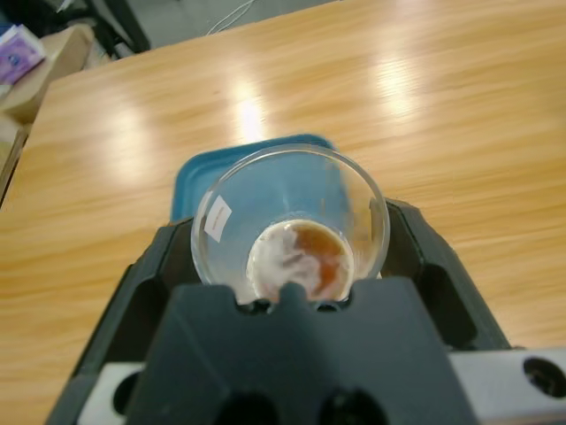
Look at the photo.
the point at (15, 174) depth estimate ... 35 centimeters
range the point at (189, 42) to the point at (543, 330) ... 53 centimeters
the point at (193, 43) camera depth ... 39 centimeters
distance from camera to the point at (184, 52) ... 39 centimeters
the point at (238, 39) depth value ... 38 centimeters
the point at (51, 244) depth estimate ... 29 centimeters
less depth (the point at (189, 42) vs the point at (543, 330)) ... the point at (543, 330)
